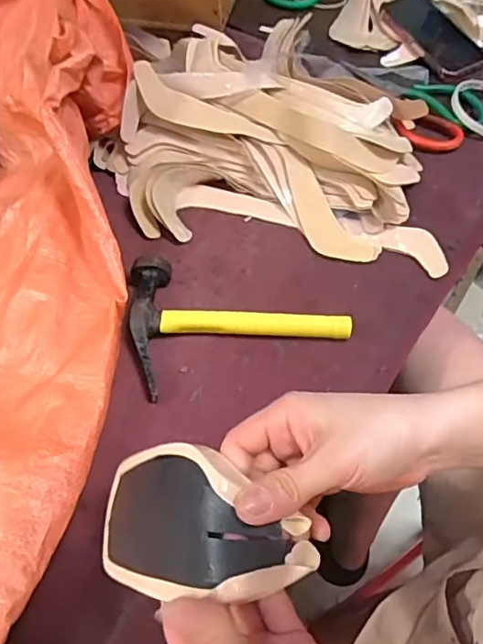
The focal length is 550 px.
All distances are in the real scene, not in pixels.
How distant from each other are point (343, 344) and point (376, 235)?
0.13 m

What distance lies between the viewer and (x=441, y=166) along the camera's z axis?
61.3cm

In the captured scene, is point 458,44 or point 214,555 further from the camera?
point 458,44

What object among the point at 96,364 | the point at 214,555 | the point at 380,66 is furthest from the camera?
the point at 380,66

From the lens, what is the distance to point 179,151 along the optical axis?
1.985ft

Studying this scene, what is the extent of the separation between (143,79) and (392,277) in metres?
0.32

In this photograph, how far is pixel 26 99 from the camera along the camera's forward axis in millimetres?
553

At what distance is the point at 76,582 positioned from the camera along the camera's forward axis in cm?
38.7

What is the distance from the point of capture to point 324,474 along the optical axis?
10.81 inches

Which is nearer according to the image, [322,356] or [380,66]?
[322,356]

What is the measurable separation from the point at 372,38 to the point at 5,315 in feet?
1.88

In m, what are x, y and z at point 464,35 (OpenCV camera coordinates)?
(0.296, -0.375, 0.736)

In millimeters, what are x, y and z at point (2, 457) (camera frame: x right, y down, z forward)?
(-169, 98, 393)

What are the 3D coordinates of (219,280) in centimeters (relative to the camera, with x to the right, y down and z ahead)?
(-2.0, -3.9, 54.1)

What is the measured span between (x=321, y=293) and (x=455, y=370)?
0.567 ft

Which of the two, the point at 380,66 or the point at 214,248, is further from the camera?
the point at 380,66

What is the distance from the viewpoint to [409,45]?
72.2 cm

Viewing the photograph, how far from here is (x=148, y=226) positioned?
571 millimetres

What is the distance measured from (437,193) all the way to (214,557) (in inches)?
18.57

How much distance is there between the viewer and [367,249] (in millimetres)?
546

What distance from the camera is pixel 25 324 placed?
50.1 centimetres

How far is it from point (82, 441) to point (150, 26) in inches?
23.94

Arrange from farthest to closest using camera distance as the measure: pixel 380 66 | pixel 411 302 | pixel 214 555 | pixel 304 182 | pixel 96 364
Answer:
pixel 380 66 > pixel 304 182 > pixel 411 302 > pixel 96 364 > pixel 214 555
